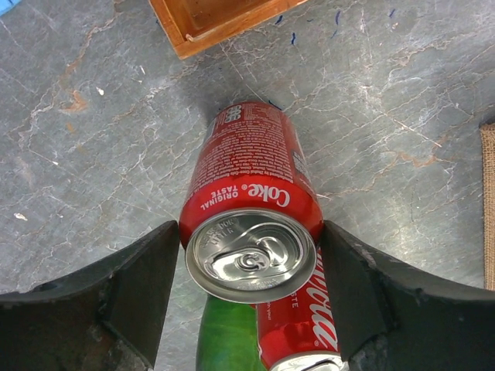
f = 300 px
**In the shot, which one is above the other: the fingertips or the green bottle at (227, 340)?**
the fingertips

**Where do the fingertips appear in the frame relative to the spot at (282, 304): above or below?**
above

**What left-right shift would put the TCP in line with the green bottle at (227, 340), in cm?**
left 1.8

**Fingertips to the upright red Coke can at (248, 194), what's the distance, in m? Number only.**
0.040

